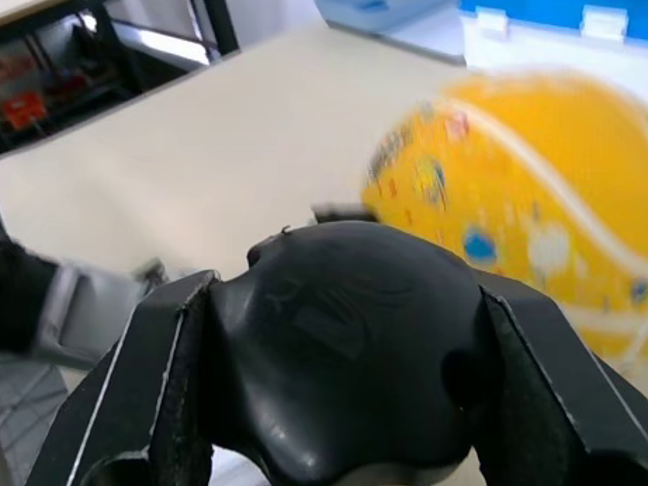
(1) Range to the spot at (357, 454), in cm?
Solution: 6.5 cm
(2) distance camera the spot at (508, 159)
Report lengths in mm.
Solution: 238 mm
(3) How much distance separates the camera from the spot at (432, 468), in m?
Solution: 0.067 m
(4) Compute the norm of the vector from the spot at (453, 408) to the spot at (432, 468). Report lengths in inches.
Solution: 0.3 in
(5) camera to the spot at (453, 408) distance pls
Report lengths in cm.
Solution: 7.0 cm
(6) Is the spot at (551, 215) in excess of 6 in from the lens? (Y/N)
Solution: Y
